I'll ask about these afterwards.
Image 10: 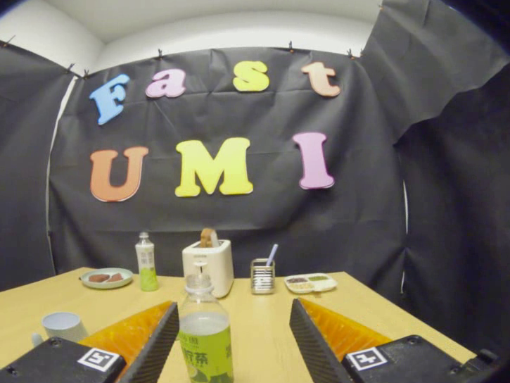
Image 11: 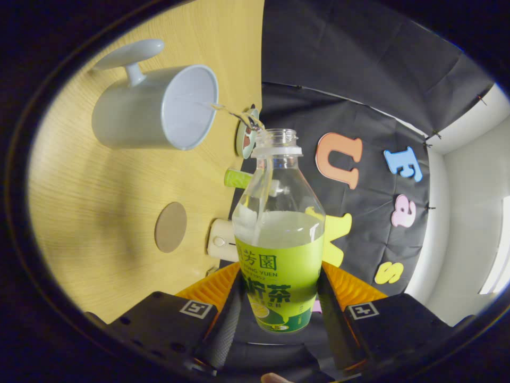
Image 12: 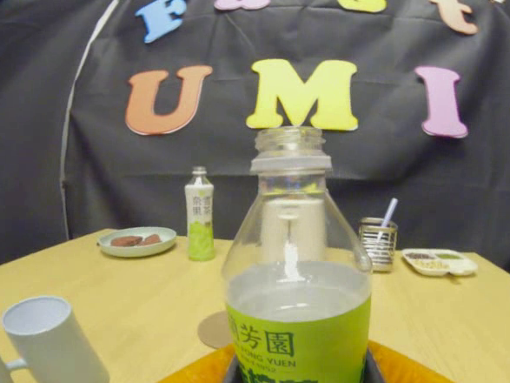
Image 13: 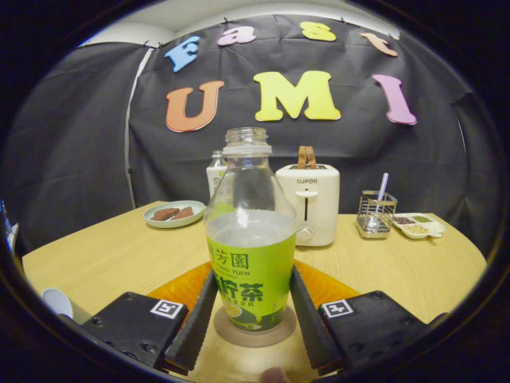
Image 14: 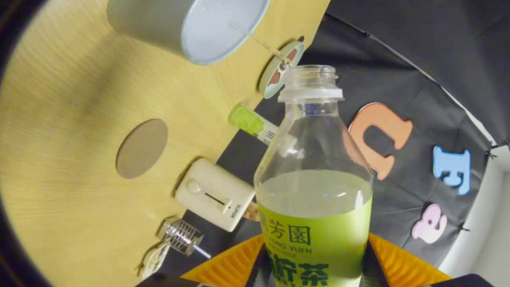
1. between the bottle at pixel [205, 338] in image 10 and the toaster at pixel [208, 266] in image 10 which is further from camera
the toaster
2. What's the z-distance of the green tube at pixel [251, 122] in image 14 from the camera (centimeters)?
about 54.3 cm
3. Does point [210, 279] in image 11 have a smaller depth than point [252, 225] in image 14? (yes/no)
yes
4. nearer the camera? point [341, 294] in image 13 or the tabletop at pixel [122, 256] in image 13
point [341, 294] in image 13
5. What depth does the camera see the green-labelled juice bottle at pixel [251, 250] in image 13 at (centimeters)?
about 8.9 cm
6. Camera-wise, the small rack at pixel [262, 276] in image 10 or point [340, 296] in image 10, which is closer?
point [340, 296] in image 10
